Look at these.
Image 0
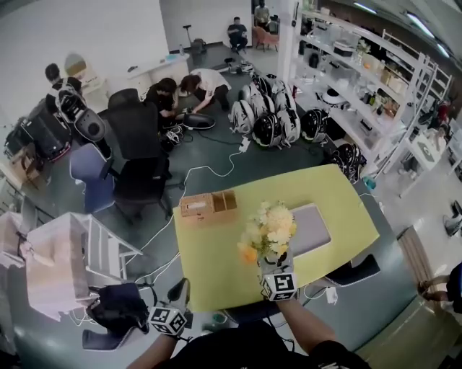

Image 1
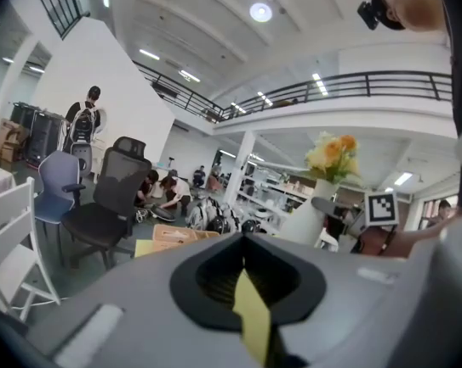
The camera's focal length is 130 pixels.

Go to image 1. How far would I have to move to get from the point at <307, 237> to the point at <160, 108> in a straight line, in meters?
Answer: My estimate is 3.59 m.
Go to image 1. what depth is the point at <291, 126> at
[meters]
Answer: The depth is 2.25 m.
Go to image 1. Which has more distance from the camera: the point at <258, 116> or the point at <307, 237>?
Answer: The farther one is the point at <258, 116>.
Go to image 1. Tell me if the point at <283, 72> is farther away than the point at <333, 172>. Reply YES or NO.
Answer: YES
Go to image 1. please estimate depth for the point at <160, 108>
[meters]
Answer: Close to 2.61 m.
